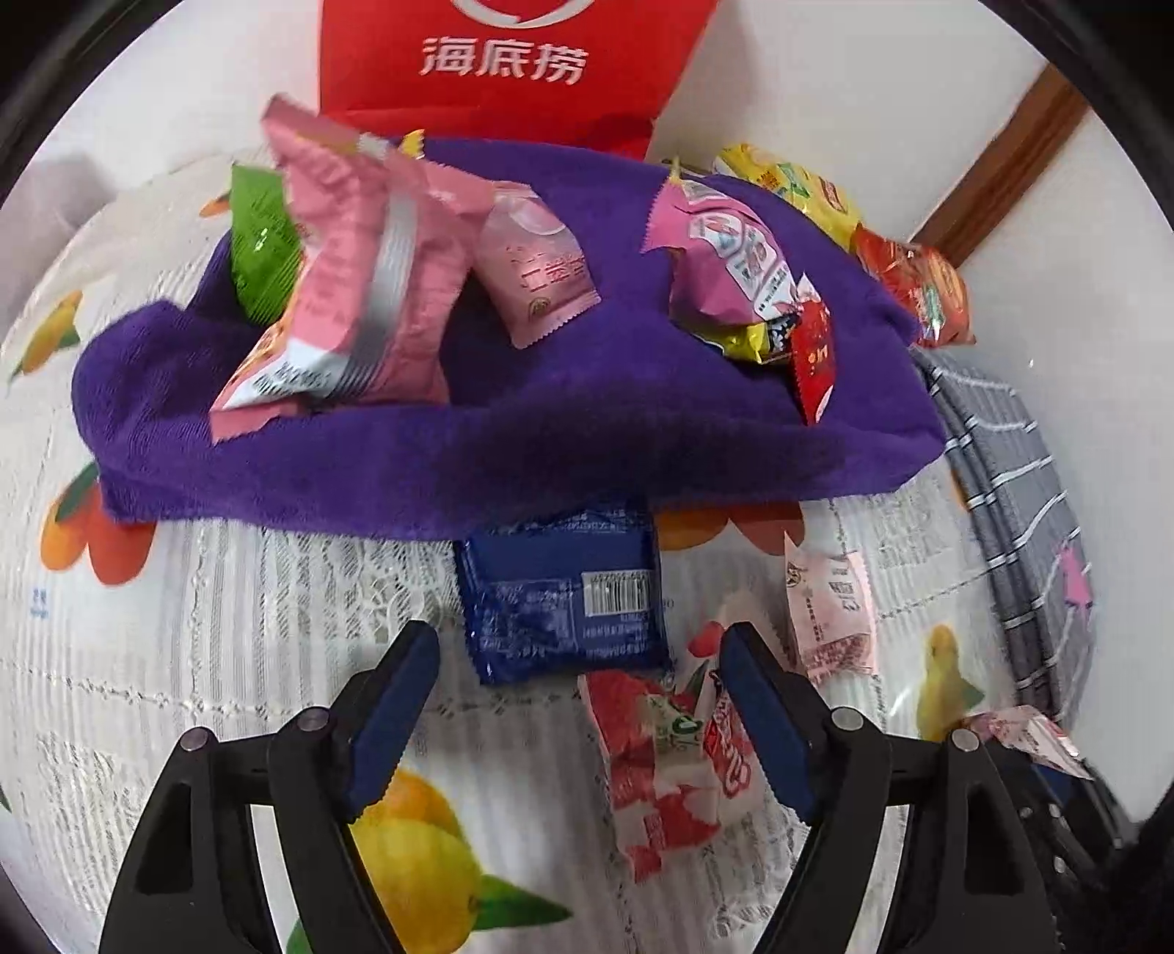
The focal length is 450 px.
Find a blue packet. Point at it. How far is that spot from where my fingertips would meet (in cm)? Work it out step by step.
Where the fingertips would meet: pixel (579, 627), depth ≈ 13.1 cm
Blue packet: pixel (564, 594), depth ≈ 11.9 cm
Ahead = object depth − fingertip depth = 11.9 − 13.1 = -1.2 cm
Right of the fingertips ≈ -0.4 cm
Down from the fingertips ≈ -1.2 cm
Total distance = √(ahead² + right² + down²) = √((-1.2)² + (-0.4)² + (-1.2)²) = 1.7 cm
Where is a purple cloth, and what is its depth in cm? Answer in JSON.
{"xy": [532, 409], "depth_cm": 11.4}
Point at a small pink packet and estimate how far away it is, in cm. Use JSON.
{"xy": [829, 594], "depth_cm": 13.5}
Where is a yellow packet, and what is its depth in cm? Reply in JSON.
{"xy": [817, 197], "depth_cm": 28.4}
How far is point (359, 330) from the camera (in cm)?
8.4
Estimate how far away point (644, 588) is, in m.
0.130
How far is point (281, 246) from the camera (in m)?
0.113
